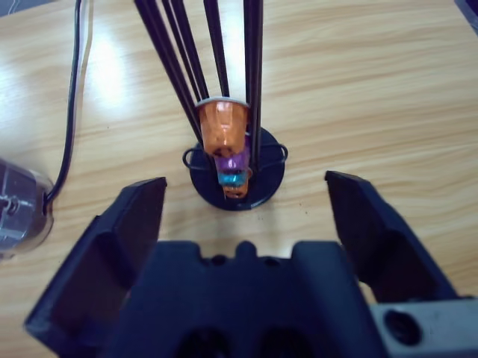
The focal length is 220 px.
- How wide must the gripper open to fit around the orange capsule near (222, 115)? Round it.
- 1 in
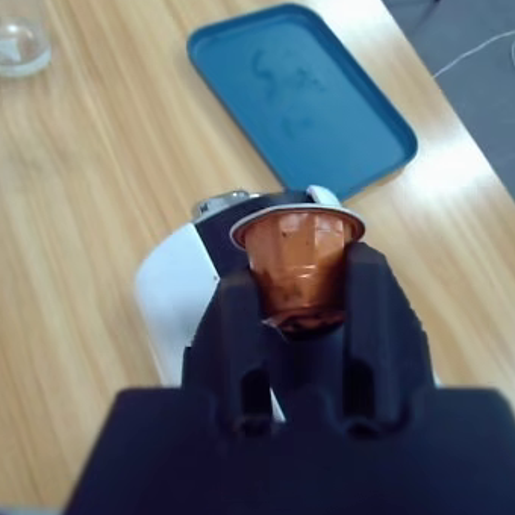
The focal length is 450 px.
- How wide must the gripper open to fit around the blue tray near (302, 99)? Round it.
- 9 in
